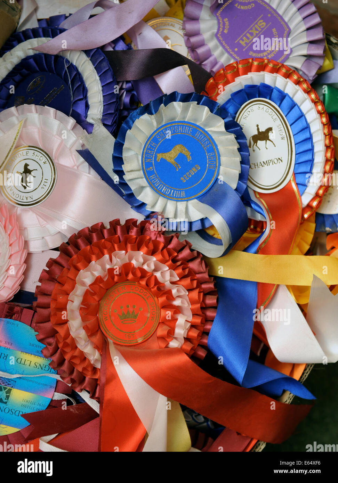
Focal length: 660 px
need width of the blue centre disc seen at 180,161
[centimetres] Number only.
5.9
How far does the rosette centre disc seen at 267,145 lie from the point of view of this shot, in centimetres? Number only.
51.4
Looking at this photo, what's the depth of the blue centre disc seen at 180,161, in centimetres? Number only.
49.1
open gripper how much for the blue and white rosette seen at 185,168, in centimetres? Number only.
9.9
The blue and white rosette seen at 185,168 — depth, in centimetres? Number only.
49.1
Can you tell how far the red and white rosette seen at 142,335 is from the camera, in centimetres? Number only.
47.7
